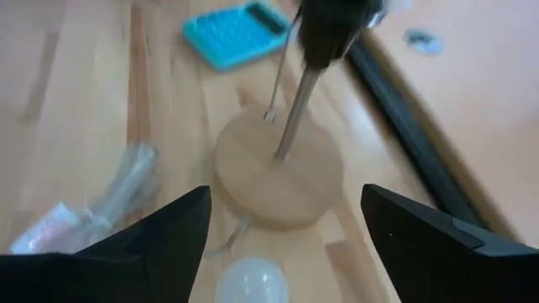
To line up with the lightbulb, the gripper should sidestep left.
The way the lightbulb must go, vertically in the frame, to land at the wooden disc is up.
